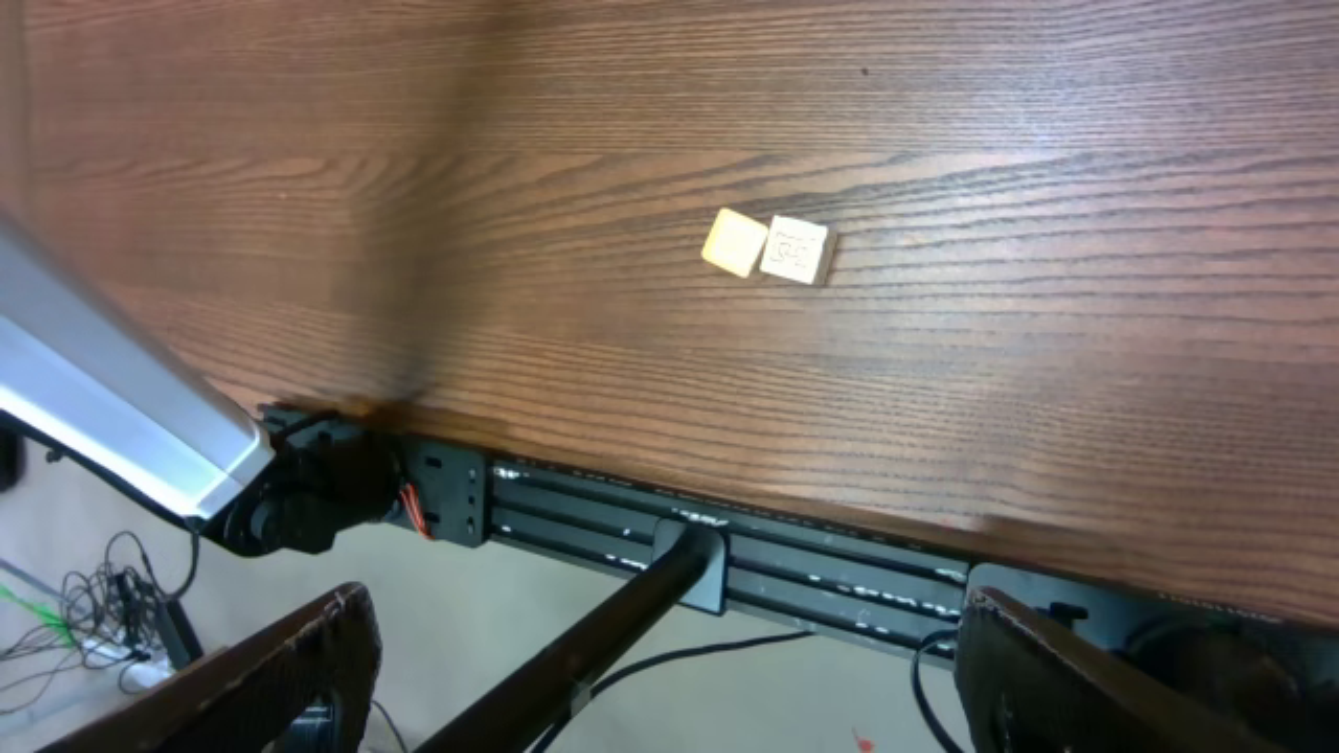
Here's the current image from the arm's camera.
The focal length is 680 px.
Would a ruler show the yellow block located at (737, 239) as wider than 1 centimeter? Yes.
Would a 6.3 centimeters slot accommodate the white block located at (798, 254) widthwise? Yes.
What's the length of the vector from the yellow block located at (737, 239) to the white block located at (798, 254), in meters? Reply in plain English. The straight-line distance between the yellow block located at (737, 239) and the white block located at (798, 254) is 0.035 meters.
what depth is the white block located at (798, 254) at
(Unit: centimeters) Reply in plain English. The camera is separated from the white block located at (798, 254) by 35.4 centimeters.
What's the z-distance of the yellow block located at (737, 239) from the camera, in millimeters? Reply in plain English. The yellow block located at (737, 239) sits 368 millimeters from the camera.
